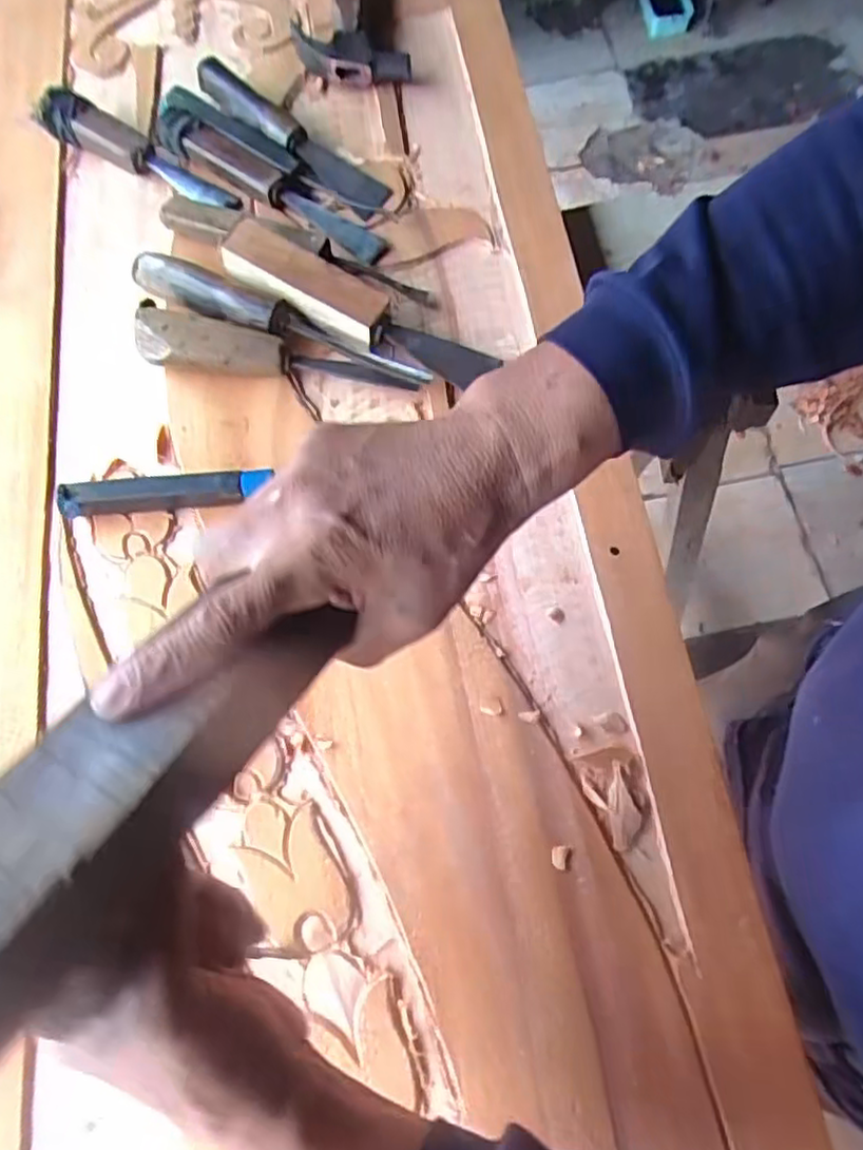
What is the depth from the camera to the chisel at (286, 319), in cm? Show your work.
Opposite edges: (133, 261), (425, 384)
Physical size across the view ≈ 23.3 cm
Apparent size = sqrt((425 - 133)^2 + (384 - 261)^2) = 317 px
Focal length ≈ 700 px
Distance from the camera = focal length * physical size / apparent size = 700 * 23.3 / 317 = 51.5 cm
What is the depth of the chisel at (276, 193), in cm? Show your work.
Opposite edges: (157, 118), (387, 253)
Physical size across the view ≈ 21.2 cm
Apparent size = sqrt((387 - 157)^2 + (253 - 118)^2) = 267 px
Distance from the camera = focal length * physical size / apparent size = 700 * 21.2 / 267 = 55.6 cm
